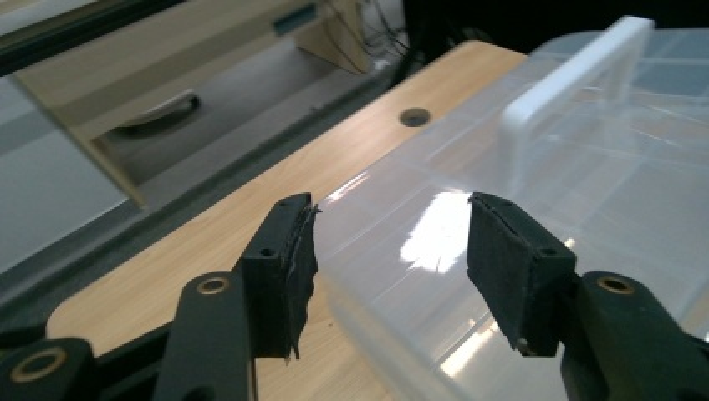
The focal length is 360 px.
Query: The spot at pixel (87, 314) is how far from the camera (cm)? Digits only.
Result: 41.9
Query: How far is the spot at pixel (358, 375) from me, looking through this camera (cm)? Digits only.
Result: 33.2
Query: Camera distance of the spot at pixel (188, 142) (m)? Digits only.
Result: 1.612
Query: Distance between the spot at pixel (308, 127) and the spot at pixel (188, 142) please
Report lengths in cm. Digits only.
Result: 55.5
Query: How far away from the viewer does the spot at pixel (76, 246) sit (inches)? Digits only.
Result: 50.7
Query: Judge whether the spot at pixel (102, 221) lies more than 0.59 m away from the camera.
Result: yes
